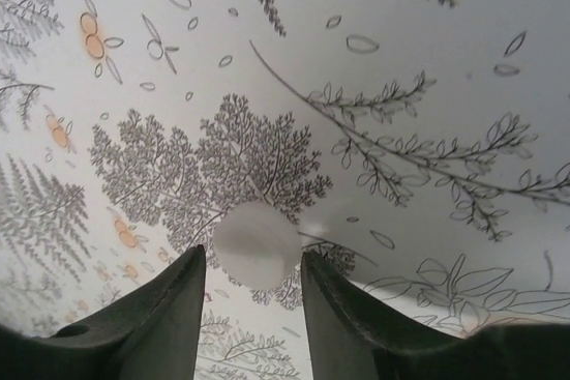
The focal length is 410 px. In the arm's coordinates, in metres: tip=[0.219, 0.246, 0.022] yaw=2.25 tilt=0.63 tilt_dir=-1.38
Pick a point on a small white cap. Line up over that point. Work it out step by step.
Small white cap: at (257, 242)
Going straight down, the gripper lands at: (257, 253)
Error right in the image: about 0.000 m
Error up in the image: about 0.004 m
Image right, in the arm's axes = (cos(yaw), sin(yaw)) = (cos(2.25), sin(2.25)) = (-0.628, 0.778)
Image up, in the arm's axes = (-sin(yaw), cos(yaw)) = (-0.778, -0.628)
Move = error right * image right + error up * image up = 0.000 * (-0.628, 0.778) + 0.004 * (-0.778, -0.628) = (-0.003, -0.003) m
New position = tip + move = (0.219, 0.246) + (-0.003, -0.003) = (0.216, 0.243) m
Length of the move = sqrt((-0.003)^2 + (-0.003)^2) = 0.004 m
Lined up before the move (within 0.02 m)? 0.004 < 0.02, so yes
